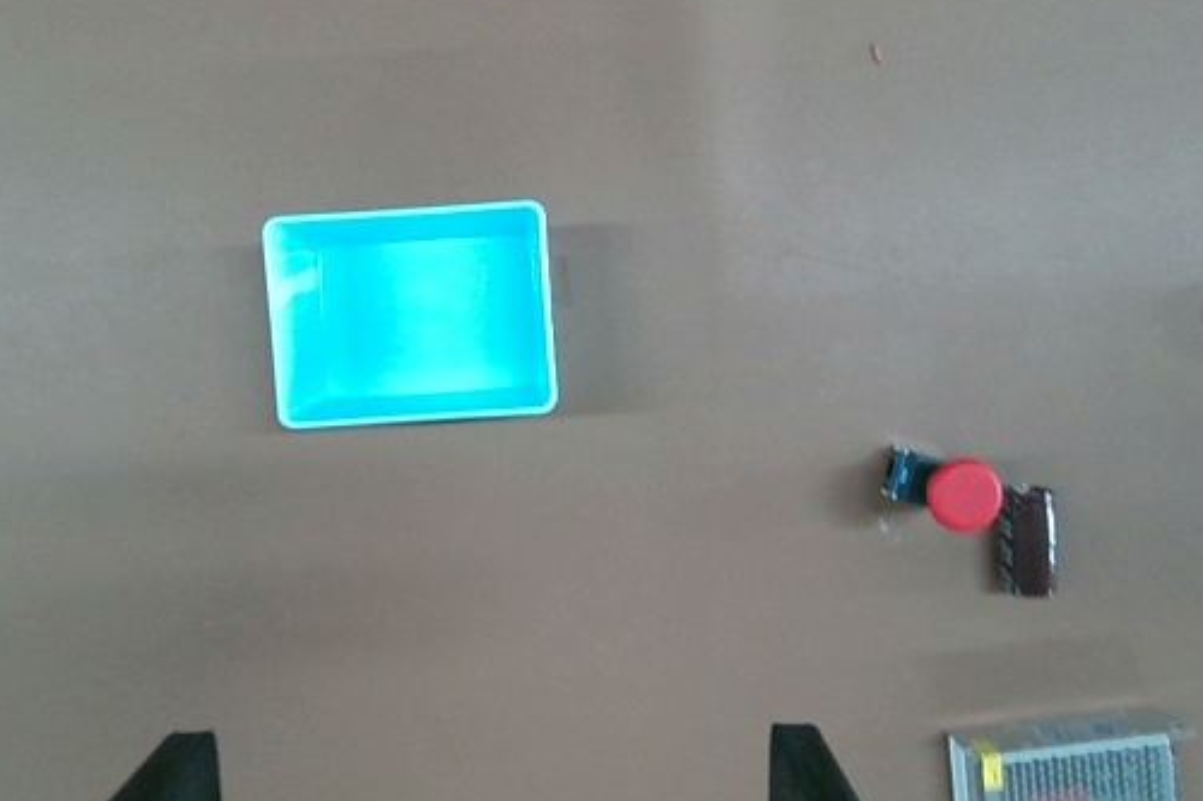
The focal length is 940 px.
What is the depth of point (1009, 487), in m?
0.548
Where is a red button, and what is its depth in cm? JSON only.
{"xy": [966, 494], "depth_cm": 47.3}
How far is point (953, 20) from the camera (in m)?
0.531
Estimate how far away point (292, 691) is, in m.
0.559
